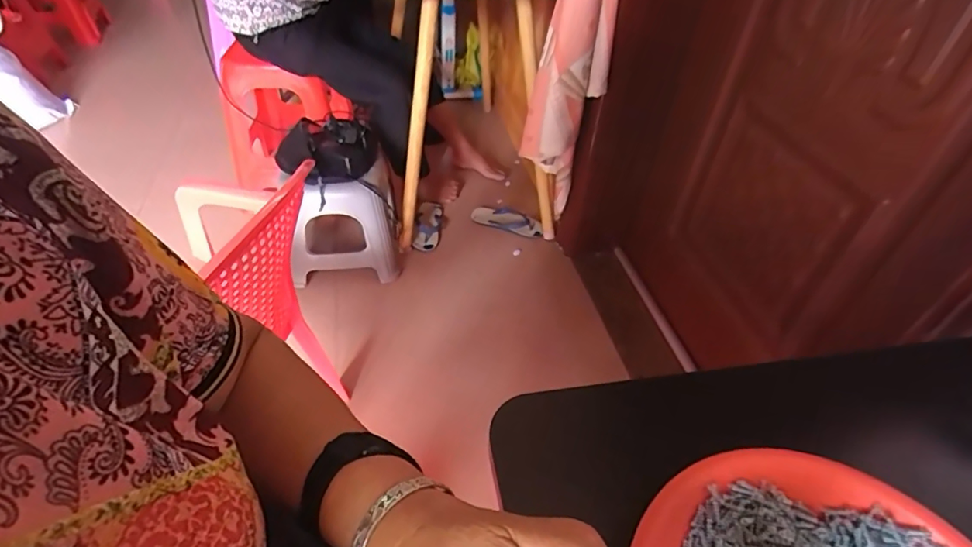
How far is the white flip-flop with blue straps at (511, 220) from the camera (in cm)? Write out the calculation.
Edges: (473, 210), (541, 229)
Real size ≈ 24.2 cm
Apparent size = √((541 - 473)² + (229 - 210)²) = 71 px
Focal length ≈ 510 px
Depth = focal length · real size / apparent size = 510 · 24.2 / 71 = 173.8 cm
